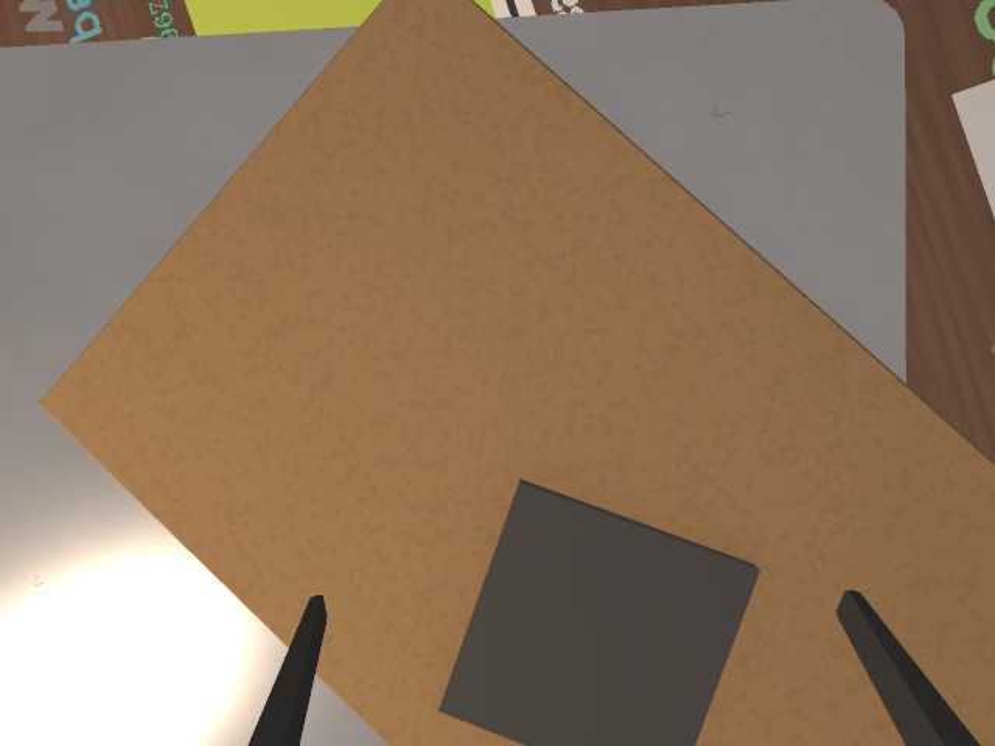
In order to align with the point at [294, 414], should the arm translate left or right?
Left
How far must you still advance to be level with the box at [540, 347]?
4.8 cm
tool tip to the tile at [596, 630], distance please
2.2 cm
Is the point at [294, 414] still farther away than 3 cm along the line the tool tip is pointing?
Yes
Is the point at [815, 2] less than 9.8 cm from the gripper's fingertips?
No
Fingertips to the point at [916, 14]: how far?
23.7 cm
